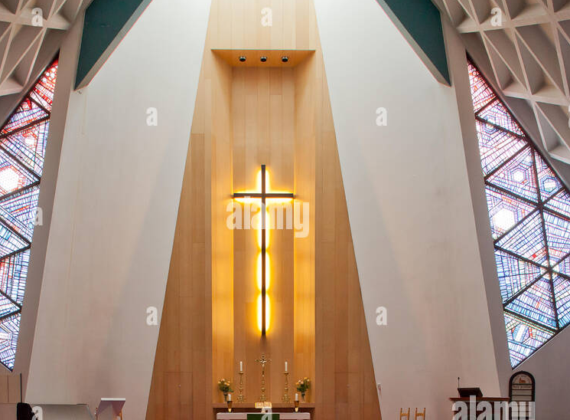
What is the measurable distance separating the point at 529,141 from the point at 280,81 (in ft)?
18.0

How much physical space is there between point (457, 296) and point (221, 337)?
16.5 ft

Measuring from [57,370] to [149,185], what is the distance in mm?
3994

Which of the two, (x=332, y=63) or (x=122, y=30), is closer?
(x=122, y=30)

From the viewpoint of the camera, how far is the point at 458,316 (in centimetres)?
1237

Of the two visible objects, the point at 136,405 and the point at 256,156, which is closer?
the point at 136,405

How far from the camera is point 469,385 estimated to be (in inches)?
469

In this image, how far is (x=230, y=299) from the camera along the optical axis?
605 inches

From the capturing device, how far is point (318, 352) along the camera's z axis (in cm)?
1444

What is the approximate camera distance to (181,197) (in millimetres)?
14698

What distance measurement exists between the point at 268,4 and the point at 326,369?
7.78m

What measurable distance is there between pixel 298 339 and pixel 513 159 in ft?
18.6

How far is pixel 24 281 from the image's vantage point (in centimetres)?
1330

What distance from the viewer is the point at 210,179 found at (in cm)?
1498

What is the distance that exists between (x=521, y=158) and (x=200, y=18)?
7.07 m

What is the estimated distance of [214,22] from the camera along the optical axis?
50.9ft

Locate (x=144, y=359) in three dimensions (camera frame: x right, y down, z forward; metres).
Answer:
(-2.69, 2.86, 13.65)

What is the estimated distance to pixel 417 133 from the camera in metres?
13.5

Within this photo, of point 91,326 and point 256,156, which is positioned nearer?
point 91,326

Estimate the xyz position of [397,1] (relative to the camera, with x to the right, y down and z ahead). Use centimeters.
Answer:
(191, -352, 1254)

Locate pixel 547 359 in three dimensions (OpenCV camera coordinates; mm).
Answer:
(4967, 2838, 13619)
